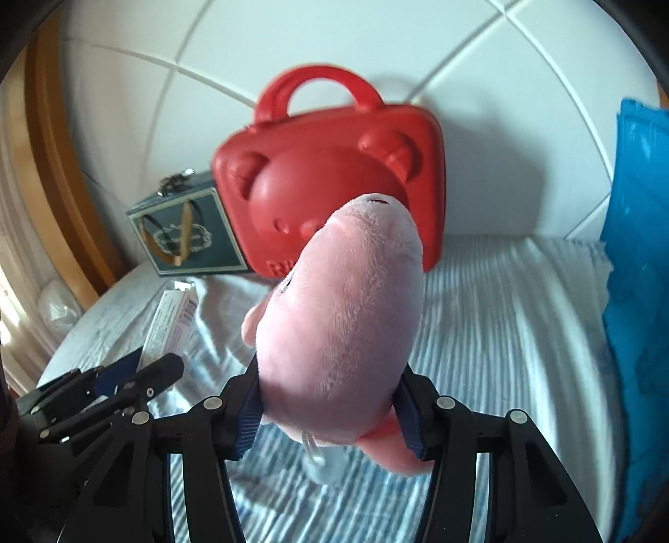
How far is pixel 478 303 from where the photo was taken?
28.7 cm

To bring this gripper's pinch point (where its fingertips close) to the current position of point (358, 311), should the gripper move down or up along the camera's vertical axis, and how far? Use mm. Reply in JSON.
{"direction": "up", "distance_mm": 27}

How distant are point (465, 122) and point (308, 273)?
378 millimetres

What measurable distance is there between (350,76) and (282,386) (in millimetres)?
298

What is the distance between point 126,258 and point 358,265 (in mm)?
858

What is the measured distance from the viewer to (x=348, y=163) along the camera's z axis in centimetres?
23.5

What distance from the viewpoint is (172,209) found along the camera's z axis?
14.50 inches

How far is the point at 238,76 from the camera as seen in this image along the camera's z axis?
0.303 metres

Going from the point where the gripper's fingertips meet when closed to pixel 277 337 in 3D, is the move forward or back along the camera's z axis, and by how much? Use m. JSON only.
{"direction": "back", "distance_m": 0.036}

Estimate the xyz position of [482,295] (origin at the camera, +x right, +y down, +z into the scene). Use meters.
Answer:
(0.198, 0.014, 0.294)

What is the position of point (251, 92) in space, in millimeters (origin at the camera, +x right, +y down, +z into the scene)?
(-128, -317, 323)

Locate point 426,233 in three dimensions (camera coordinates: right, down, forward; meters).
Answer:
(0.110, -0.059, 0.276)

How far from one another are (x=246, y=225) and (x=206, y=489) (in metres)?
0.308

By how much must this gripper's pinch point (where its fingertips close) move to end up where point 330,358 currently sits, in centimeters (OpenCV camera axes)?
(-0.1, -1.1, -4.2)

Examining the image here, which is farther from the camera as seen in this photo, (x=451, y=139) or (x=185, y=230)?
(x=185, y=230)

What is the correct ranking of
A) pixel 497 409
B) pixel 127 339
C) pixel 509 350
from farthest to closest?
pixel 127 339 → pixel 509 350 → pixel 497 409

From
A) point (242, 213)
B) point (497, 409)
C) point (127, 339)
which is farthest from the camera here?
point (127, 339)

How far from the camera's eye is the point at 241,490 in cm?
16.7

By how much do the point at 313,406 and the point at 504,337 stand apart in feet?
0.834

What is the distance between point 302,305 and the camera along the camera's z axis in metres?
0.092

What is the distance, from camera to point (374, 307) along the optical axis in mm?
88

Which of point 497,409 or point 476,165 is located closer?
point 497,409

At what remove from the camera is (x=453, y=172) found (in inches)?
13.78

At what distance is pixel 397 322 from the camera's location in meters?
0.091

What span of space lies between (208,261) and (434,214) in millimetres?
378

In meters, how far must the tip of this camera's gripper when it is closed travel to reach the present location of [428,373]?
0.152

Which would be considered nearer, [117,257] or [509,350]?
[509,350]
